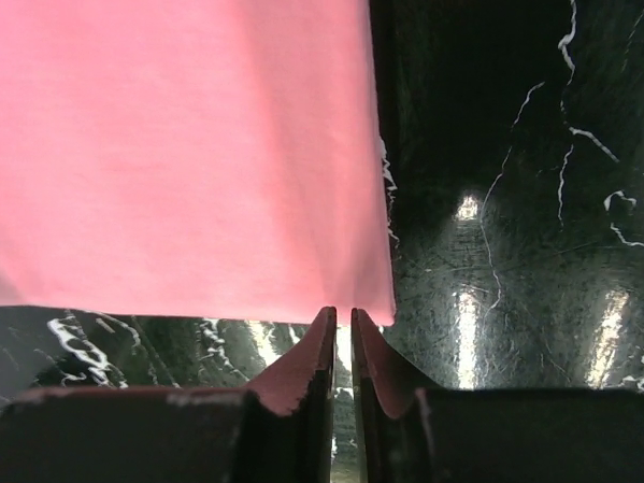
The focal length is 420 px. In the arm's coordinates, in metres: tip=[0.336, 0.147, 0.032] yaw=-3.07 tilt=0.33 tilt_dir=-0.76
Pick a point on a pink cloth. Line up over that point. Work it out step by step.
Pink cloth: at (190, 160)
Going straight down, the gripper lands at: (352, 288)
Offset right in the picture ≈ -0.056 m
Offset up in the picture ≈ 0.047 m
Picture right, in the arm's axes = (cos(yaw), sin(yaw)) = (cos(-3.07), sin(-3.07)) = (-0.997, -0.072)
Picture up, in the arm's axes = (-sin(yaw), cos(yaw)) = (0.072, -0.997)
Move = offset right × picture right + offset up × picture up = -0.056 × (-0.997, -0.072) + 0.047 × (0.072, -0.997) = (0.059, -0.043) m
Target = tip + move = (0.336, 0.147) + (0.059, -0.043) = (0.395, 0.104) m
Length of the move = √(0.059² + (-0.043)²) = 0.073 m
Already lined up (within 0.02 m)? 0.073 ≥ 0.02, so no
